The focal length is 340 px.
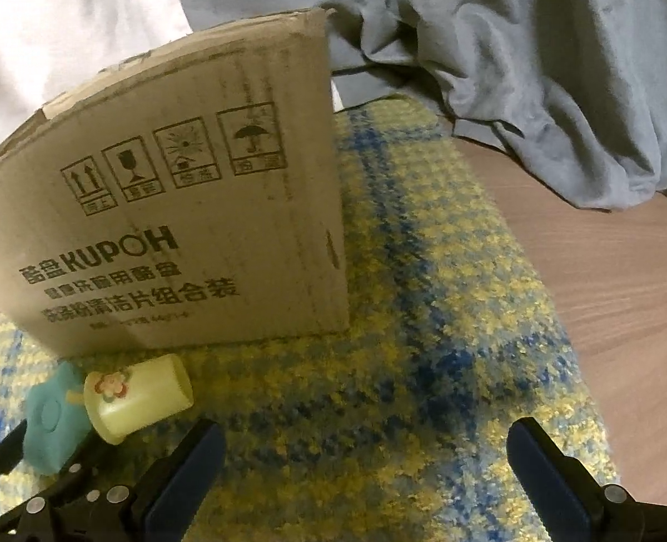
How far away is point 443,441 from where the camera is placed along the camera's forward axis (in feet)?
0.464

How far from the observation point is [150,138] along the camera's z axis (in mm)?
91

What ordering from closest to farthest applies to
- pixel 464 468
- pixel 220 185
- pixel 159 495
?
pixel 159 495 → pixel 220 185 → pixel 464 468

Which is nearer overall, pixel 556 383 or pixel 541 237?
pixel 556 383

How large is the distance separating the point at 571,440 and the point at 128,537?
0.621ft

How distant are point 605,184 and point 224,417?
34.8 centimetres

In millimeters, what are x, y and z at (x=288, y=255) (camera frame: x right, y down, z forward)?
(-18, -6, 136)

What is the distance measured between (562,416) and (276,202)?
171 mm

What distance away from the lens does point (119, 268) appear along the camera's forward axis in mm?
132

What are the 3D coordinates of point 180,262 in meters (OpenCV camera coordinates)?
(-0.064, -0.005, 0.134)

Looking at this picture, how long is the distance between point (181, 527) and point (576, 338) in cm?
22.6

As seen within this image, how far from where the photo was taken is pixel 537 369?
15.9 cm

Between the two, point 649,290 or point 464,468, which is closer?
point 464,468

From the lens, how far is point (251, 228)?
0.124 meters

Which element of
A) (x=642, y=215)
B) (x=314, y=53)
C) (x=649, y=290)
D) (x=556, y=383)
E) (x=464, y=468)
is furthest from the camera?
(x=642, y=215)

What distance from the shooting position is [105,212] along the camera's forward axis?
0.358 ft

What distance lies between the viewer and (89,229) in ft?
0.372

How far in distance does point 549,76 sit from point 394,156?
0.226 m

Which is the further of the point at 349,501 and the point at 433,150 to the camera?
the point at 433,150

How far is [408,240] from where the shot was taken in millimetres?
234

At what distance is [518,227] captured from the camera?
0.246m

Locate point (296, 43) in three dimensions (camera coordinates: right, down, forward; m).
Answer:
(-0.011, -0.061, 0.076)
